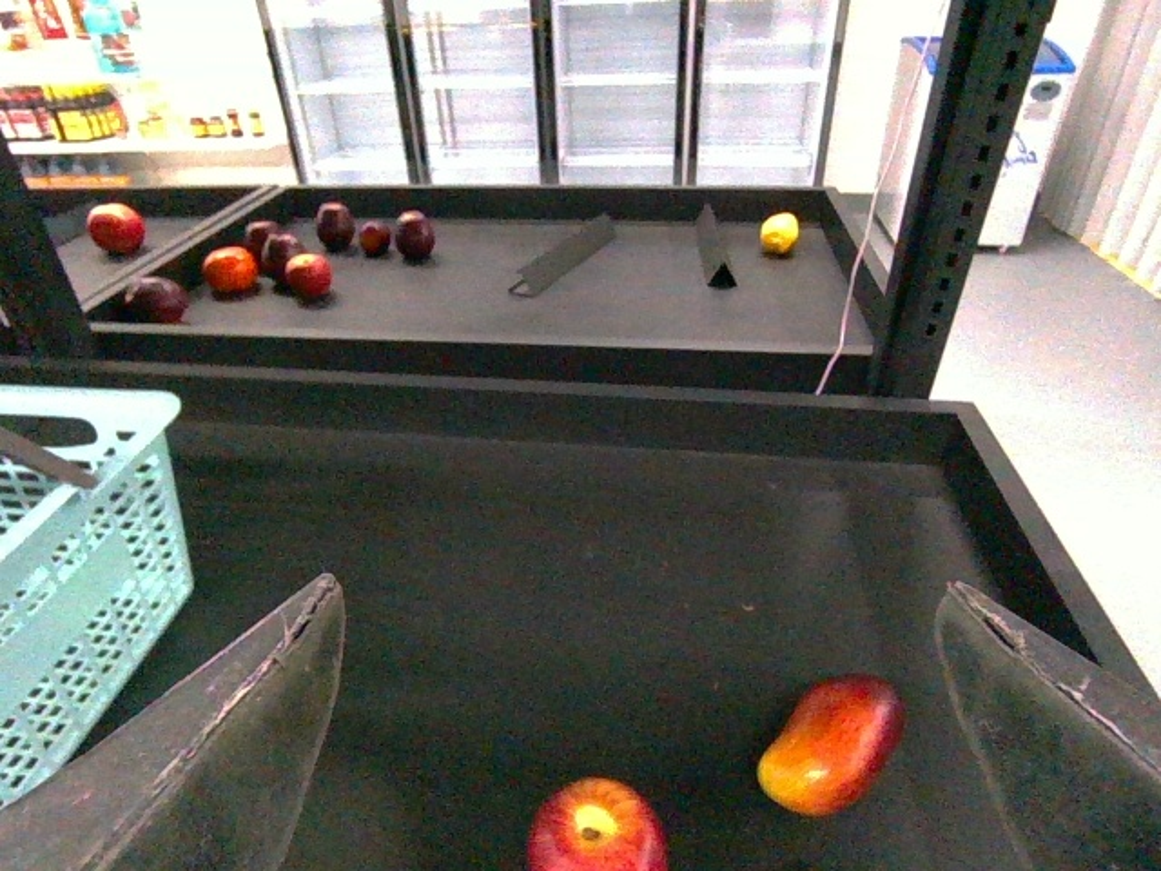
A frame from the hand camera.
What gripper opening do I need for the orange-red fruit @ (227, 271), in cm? 8.9cm
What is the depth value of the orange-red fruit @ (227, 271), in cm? 123.5cm
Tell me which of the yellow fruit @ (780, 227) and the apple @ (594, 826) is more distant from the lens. the yellow fruit
